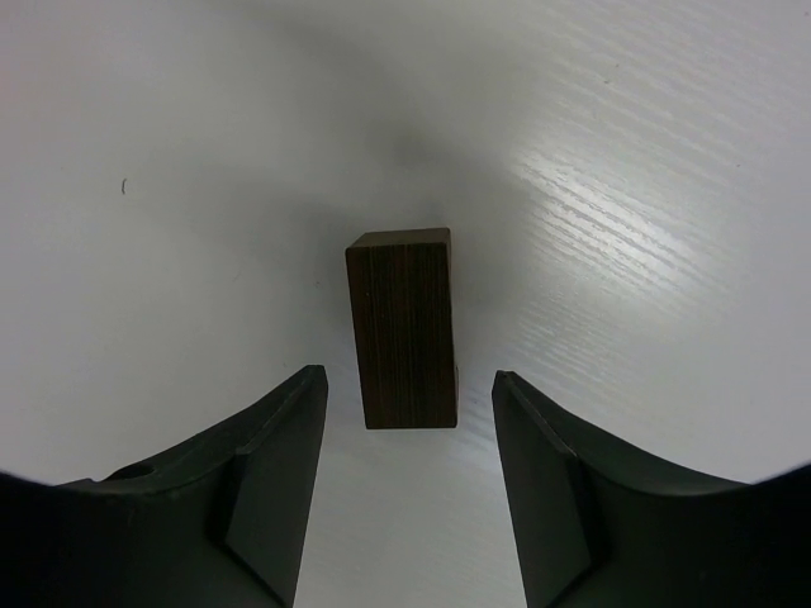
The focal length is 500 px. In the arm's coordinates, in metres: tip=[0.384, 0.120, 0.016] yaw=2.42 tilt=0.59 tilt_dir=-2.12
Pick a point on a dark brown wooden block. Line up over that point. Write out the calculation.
Dark brown wooden block: at (398, 271)
Where the gripper would land: (406, 379)
Offset right in the picture: about -0.003 m
Offset up in the picture: about 0.033 m
Picture right, in the arm's axes = (cos(yaw), sin(yaw)) = (cos(2.42), sin(2.42)) = (-0.751, 0.661)
Picture up, in the arm's axes = (-sin(yaw), cos(yaw)) = (-0.661, -0.751)
Move = offset right * picture right + offset up * picture up = -0.003 * (-0.751, 0.661) + 0.033 * (-0.661, -0.751) = (-0.020, -0.027) m
New position = tip + move = (0.384, 0.120) + (-0.020, -0.027) = (0.364, 0.093) m
Distance to move = sqrt((-0.020)^2 + (-0.027)^2) = 0.034 m
Already lined up (within 0.02 m)? 0.034 >= 0.02, so no
